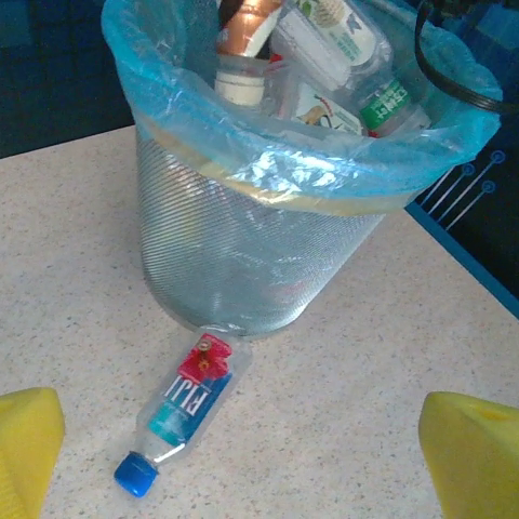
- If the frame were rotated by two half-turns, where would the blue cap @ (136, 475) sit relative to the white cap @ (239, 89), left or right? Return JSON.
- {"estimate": "left"}
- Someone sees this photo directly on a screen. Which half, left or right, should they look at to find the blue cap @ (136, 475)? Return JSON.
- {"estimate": "left"}
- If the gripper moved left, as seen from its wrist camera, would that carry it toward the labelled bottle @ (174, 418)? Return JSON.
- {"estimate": "yes"}
